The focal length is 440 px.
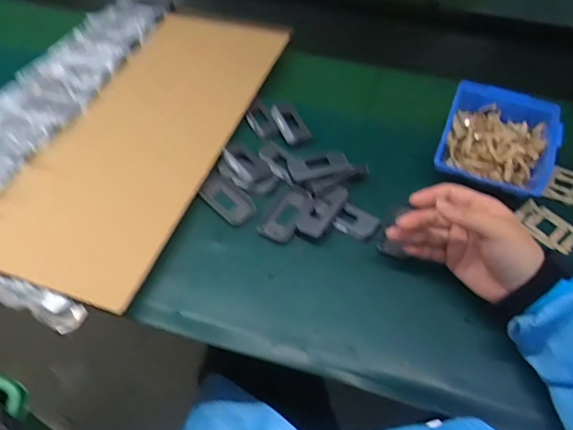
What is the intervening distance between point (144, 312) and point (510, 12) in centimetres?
74.5

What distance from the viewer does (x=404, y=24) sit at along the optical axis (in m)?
0.794

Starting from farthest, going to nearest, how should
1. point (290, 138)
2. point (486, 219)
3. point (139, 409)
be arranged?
point (139, 409)
point (290, 138)
point (486, 219)

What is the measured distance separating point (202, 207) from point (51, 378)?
83.0 cm

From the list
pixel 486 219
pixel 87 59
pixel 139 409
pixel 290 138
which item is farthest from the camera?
pixel 139 409

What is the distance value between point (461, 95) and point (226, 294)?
381 millimetres

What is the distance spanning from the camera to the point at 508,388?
0.403 meters

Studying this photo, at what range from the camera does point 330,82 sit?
2.377 feet

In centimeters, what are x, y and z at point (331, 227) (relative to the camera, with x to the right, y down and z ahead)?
(5.1, 1.4, 49.8)

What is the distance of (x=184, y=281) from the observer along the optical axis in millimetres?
470

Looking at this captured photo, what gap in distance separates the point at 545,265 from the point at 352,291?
180 millimetres

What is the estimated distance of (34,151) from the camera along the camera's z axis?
0.537 metres

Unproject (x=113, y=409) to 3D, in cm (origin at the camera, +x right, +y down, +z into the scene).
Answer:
(-41.4, 46.7, 106.3)

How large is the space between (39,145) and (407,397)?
1.650 feet

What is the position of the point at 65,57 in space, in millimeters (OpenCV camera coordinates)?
(-322, -229, 645)

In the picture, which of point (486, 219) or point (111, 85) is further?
point (111, 85)

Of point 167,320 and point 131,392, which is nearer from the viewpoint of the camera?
point 167,320

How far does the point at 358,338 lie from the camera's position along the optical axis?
1.453 ft

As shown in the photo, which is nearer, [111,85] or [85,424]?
[111,85]

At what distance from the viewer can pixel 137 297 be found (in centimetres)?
45.1

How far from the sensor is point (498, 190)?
517 millimetres

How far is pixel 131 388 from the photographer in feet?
3.516

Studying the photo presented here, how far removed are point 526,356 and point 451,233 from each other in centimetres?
12.8
